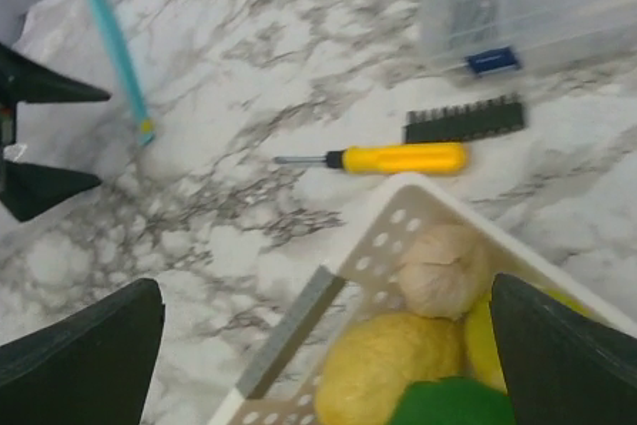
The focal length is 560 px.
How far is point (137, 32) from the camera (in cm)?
58.7
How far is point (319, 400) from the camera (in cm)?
27.6
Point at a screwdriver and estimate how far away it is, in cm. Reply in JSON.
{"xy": [431, 157], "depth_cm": 34.0}
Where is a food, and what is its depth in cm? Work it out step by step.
Location: (386, 352)
Edge pixels: (322, 423), (438, 320)
Span in the image = √((438 - 322)² + (423 - 320)²) = 155 px
Actual span ≈ 7.7 cm
Depth = focal length · actual span / span in the image = 560 · 7.7 / 155 = 27.8 cm
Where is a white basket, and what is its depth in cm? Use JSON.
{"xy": [408, 206], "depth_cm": 27.7}
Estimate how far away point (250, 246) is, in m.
0.422
